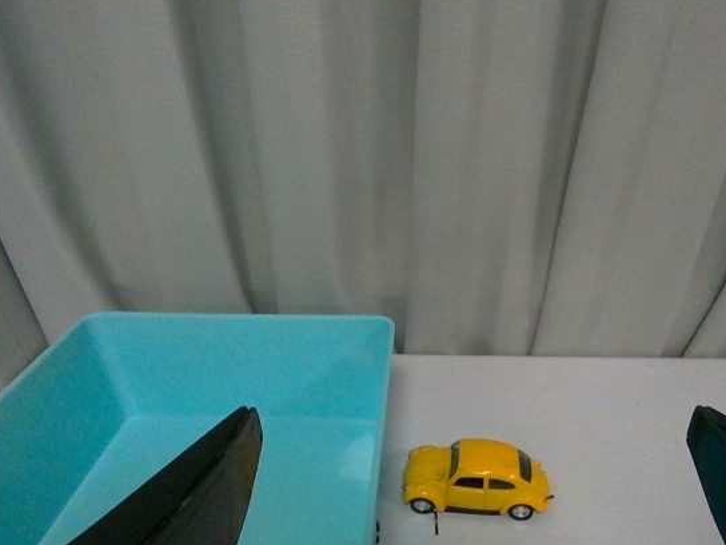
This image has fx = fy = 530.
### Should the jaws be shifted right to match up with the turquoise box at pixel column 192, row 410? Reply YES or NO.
NO

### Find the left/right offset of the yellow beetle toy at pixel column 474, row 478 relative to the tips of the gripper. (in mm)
right by 30 mm

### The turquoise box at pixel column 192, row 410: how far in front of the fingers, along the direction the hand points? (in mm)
269 mm

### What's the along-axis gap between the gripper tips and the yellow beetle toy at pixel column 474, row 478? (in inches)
7.0 in

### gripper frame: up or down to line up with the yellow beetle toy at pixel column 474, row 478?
down

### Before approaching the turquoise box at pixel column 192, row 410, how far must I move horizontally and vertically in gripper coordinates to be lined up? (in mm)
left by 202 mm, down by 241 mm

